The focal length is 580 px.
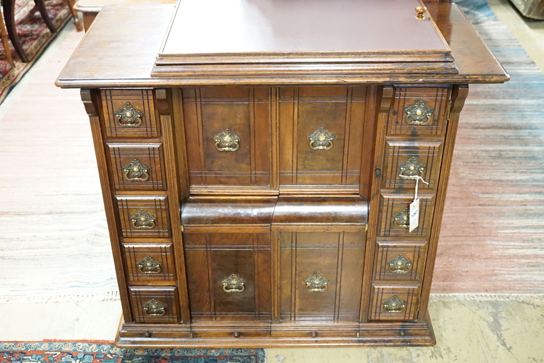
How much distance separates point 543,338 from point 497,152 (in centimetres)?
130

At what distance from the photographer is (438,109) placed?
66.5 inches

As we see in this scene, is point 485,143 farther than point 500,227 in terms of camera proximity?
Yes

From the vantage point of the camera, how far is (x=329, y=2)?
1921 millimetres

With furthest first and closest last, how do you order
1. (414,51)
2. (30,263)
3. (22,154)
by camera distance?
(22,154), (30,263), (414,51)

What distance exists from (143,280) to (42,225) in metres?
0.98

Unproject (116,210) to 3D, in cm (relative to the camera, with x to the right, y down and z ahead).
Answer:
(-51, 9, 189)

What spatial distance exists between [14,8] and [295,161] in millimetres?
3101

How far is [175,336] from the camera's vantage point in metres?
2.17

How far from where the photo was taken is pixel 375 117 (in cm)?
176

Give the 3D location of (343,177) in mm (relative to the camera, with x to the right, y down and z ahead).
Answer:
(235, -13, 1912)

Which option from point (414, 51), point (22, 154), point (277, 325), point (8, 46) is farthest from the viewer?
point (8, 46)

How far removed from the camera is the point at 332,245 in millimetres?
1986

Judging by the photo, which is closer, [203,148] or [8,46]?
[203,148]

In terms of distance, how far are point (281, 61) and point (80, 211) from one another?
164cm

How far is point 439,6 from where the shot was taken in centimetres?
204

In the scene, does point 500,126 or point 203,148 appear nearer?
point 203,148

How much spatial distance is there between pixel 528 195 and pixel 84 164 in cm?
234

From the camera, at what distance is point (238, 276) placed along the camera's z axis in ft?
6.75

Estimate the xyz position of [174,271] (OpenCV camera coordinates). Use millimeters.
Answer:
(-337, 314, 2023)

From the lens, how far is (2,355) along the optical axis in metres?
2.14

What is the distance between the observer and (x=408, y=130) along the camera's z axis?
1734 millimetres

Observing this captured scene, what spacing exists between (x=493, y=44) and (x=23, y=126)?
10.7ft
